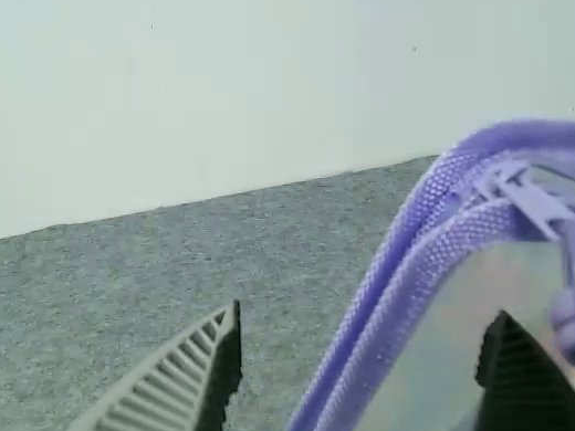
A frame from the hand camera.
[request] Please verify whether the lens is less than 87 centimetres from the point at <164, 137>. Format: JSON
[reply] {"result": true}
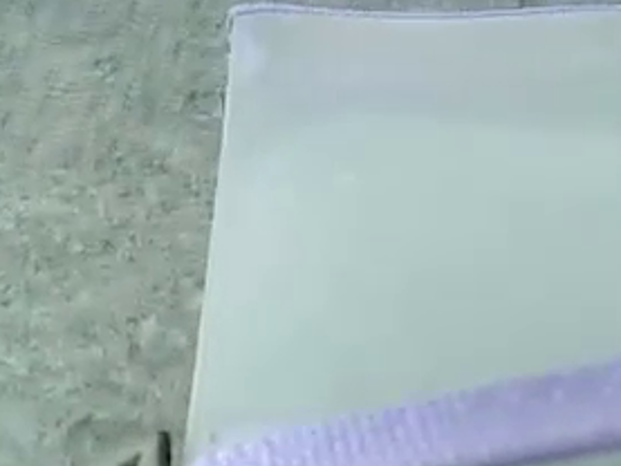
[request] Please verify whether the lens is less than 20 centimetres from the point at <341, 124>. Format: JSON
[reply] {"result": false}
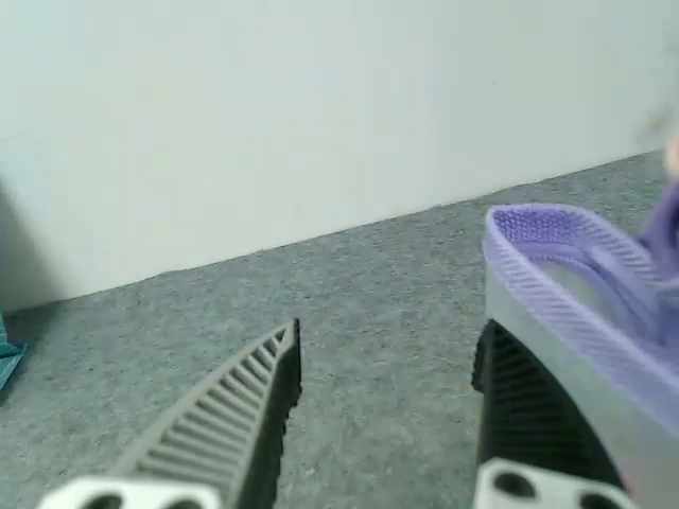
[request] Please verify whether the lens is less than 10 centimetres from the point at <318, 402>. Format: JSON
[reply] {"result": false}
